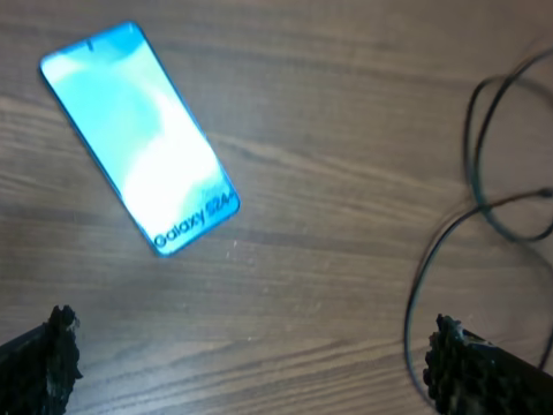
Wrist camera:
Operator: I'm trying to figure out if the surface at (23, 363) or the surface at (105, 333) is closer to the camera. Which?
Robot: surface at (23, 363)
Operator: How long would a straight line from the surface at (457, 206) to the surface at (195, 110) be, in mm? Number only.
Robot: 294
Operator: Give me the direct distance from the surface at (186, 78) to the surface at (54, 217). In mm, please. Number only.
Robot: 139
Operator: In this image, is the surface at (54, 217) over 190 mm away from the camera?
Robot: yes
